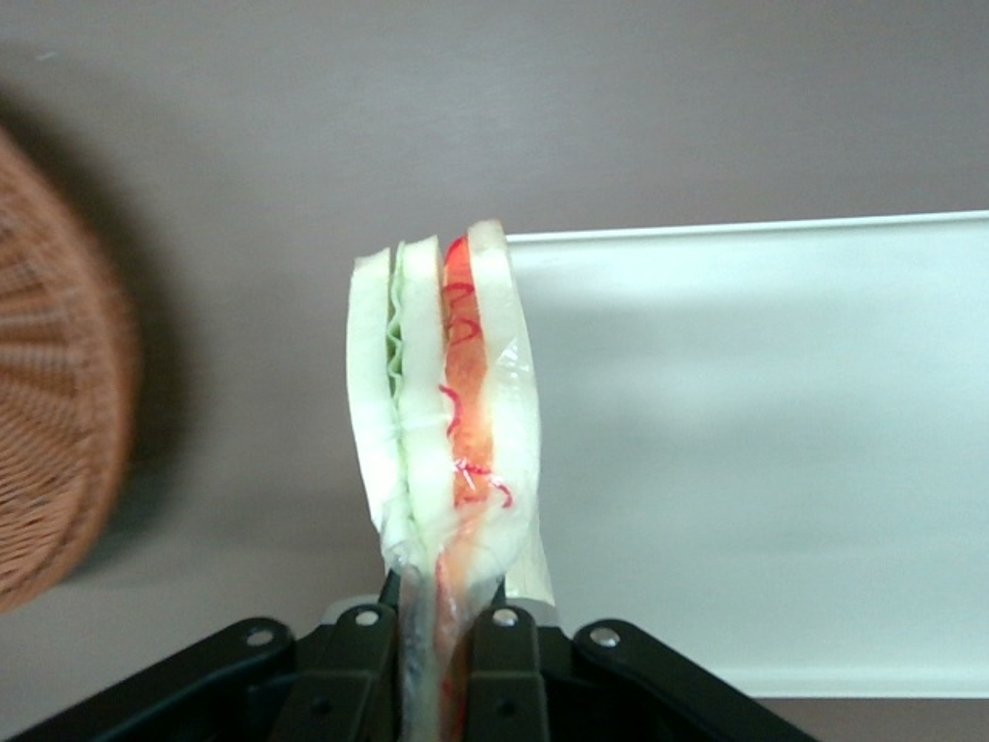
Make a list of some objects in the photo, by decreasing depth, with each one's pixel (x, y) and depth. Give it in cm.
1. white rectangular tray: [767, 445], 31.1 cm
2. brown wicker basket: [68, 354], 30.9 cm

